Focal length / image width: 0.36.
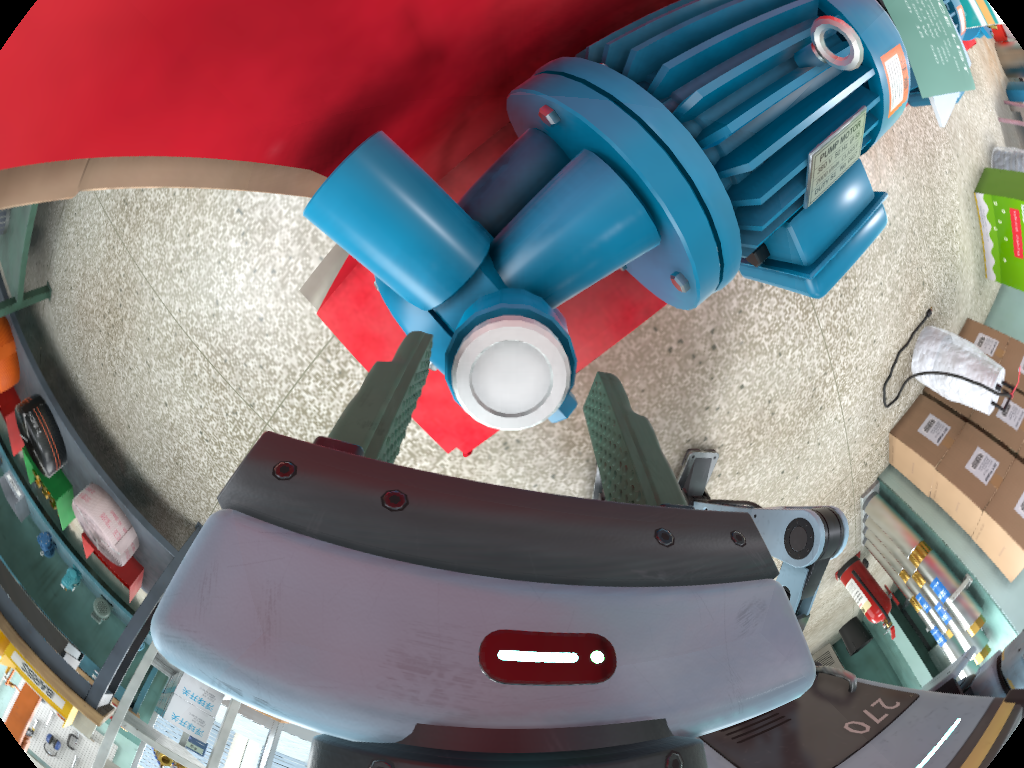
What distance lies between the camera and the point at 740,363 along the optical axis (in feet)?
2.39

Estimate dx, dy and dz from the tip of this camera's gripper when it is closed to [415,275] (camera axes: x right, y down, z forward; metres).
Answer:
(-0.047, -0.048, 0.018)

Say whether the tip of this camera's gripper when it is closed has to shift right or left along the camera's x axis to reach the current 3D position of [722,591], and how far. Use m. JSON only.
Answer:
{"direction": "right", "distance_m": 0.039}

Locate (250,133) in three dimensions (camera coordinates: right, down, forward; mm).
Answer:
(-101, -97, 93)

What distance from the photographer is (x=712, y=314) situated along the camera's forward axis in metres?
0.68

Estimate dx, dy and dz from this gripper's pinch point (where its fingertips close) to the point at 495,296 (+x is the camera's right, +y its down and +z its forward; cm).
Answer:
(-0.8, -3.7, 1.8)

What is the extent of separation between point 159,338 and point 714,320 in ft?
4.51

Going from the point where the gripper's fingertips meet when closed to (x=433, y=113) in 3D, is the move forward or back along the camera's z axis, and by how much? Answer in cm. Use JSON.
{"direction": "forward", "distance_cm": 5.4}

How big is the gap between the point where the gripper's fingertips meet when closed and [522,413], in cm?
1.8

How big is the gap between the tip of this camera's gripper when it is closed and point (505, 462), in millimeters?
681

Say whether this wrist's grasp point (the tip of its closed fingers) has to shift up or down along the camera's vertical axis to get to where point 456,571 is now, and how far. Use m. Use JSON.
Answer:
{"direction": "down", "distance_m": 0.033}

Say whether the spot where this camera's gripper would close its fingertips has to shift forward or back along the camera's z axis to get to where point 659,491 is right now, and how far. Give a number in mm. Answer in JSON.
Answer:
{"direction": "back", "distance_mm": 60}

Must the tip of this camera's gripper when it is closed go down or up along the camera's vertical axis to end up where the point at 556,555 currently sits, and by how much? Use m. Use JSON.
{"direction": "down", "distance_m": 0.033}

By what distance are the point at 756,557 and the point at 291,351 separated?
32.74 inches

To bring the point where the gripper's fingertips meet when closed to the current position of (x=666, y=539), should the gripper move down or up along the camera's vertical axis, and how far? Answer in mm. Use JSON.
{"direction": "down", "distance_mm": 34}

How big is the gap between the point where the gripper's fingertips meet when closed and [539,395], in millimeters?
15

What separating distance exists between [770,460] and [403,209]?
108.3cm

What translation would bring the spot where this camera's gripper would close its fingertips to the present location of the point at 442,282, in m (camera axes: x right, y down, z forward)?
(-0.034, -0.045, 0.022)

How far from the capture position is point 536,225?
0.18 meters

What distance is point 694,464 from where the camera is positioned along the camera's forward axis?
0.80 m
